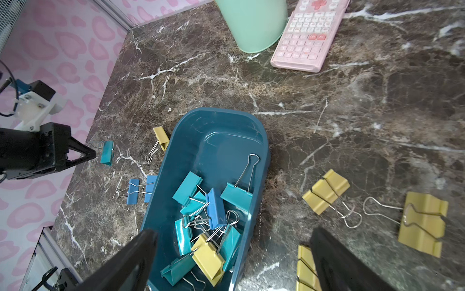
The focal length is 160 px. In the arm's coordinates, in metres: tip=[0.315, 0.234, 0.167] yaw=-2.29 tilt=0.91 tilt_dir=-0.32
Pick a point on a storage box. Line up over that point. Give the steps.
Storage box: pixel (216, 131)
Where the gripper would land: (282, 223)
Offset right in the picture ≈ -0.103 m
Offset up in the picture ≈ 0.144 m
Picture right, in the arm's axes = (cos(yaw), sin(yaw)) = (cos(-2.29), sin(-2.29)) = (-0.659, -0.752)
Picture up, in the arm's axes = (-sin(yaw), cos(yaw)) = (0.752, -0.659)
Move = offset right × picture right + offset up × picture up = -0.103 × (-0.659, -0.752) + 0.144 × (0.752, -0.659) = (0.176, -0.017) m
Target = tip + move = (0.315, 0.234) + (0.176, -0.017) = (0.491, 0.217) m
Length of the move = √(0.176² + (-0.017)²) = 0.177 m
Lined up to begin with (within 0.02 m)? 0.177 ≥ 0.02, so no
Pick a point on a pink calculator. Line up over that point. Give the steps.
Pink calculator: pixel (309, 30)
Where the gripper would land: (282, 223)
Offset right in the picture ≈ 0.074 m
Offset up in the picture ≈ 0.265 m
Picture right, in the arm's axes = (cos(yaw), sin(yaw)) = (cos(-2.29), sin(-2.29)) = (-0.659, -0.752)
Picture up, in the arm's axes = (-sin(yaw), cos(yaw)) = (0.752, -0.659)
Move = offset right × picture right + offset up × picture up = 0.074 × (-0.659, -0.752) + 0.265 × (0.752, -0.659) = (0.151, -0.230) m
Target = tip + move = (0.315, 0.234) + (0.151, -0.230) = (0.466, 0.004) m
Length of the move = √(0.151² + (-0.230)²) = 0.275 m
Lined up to begin with (within 0.02 m)? 0.275 ≥ 0.02, so no
